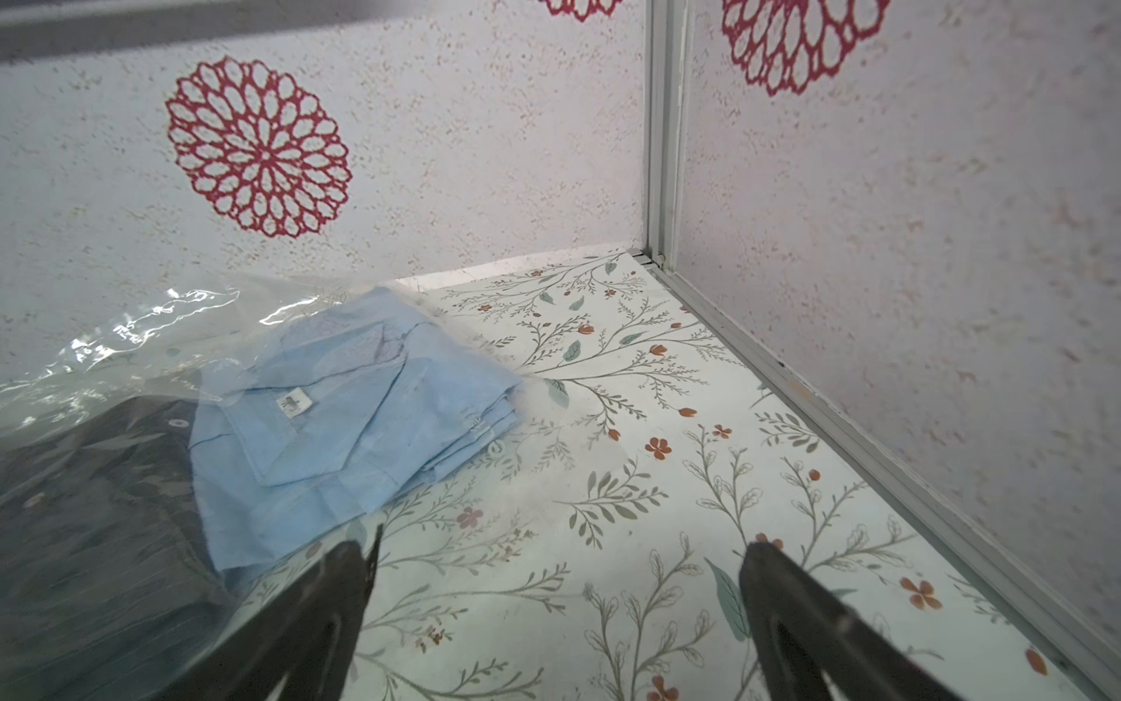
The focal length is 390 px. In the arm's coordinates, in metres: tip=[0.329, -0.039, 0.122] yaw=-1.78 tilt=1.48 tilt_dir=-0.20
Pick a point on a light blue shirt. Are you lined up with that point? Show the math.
Light blue shirt: at (340, 419)
Going straight down, the gripper lands: below the image
Error right in the image ≈ -0.175 m
Error up in the image ≈ 0.166 m
Image right, in the arm's axes = (cos(yaw), sin(yaw)) = (cos(-1.78), sin(-1.78)) = (-0.208, -0.978)
Image up, in the arm's axes = (-sin(yaw), cos(yaw)) = (0.978, -0.208)
Move = error right × image right + error up × image up = -0.175 × (-0.208, -0.978) + 0.166 × (0.978, -0.208) = (0.199, 0.137) m
New position = tip + move = (0.329, -0.039) + (0.199, 0.137) = (0.528, 0.098) m
Length of the move = √(0.199² + 0.137²) = 0.242 m
Lined up (within 0.02 m)? 0.242 ≥ 0.02, so no
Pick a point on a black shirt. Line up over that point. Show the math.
Black shirt: at (91, 516)
Going straight down, the gripper lands: below the image
Error right in the image ≈ -0.293 m
Error up in the image ≈ 0.093 m
Image right, in the arm's axes = (cos(yaw), sin(yaw)) = (cos(-1.78), sin(-1.78)) = (-0.208, -0.978)
Image up, in the arm's axes = (-sin(yaw), cos(yaw)) = (0.978, -0.208)
Move = error right × image right + error up × image up = -0.293 × (-0.208, -0.978) + 0.093 × (0.978, -0.208) = (0.152, 0.267) m
New position = tip + move = (0.329, -0.039) + (0.152, 0.267) = (0.481, 0.228) m
Length of the move = √(0.152² + 0.267²) = 0.307 m
Lined up before the move (within 0.02 m)? 0.307 ≥ 0.02, so no
